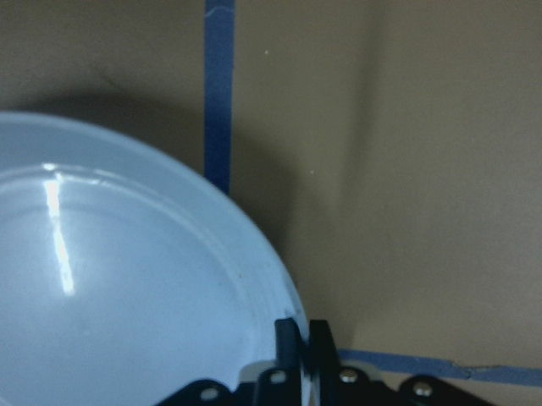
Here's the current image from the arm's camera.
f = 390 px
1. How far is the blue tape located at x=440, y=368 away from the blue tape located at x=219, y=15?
Roughly 169 mm in a straight line.
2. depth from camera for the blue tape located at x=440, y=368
Estimated at 173 mm.
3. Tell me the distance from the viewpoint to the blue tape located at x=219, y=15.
131 mm from the camera.
